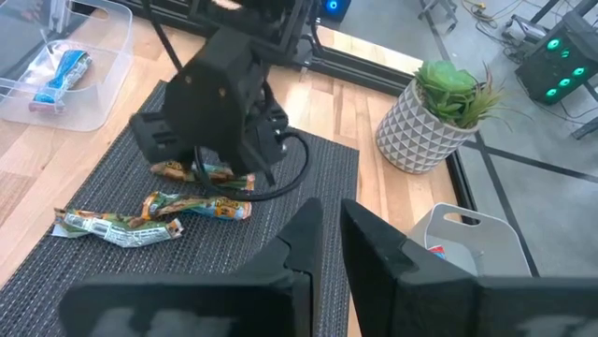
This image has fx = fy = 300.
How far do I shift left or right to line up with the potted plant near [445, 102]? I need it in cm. Probably 21.2 cm right.
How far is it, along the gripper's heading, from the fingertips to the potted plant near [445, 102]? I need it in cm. Around 36.4 cm to go.
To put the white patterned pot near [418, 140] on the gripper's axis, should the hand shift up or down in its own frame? In the end effector's frame, the vertical direction toward the white patterned pot near [418, 140] is down.
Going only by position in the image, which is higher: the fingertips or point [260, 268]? In the image, the fingertips appear higher than point [260, 268].
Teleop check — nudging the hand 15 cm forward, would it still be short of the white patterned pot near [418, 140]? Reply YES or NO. YES.
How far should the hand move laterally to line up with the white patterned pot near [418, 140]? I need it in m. 0.184 m right to line up with the white patterned pot near [418, 140].
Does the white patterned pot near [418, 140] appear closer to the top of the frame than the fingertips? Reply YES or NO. YES.
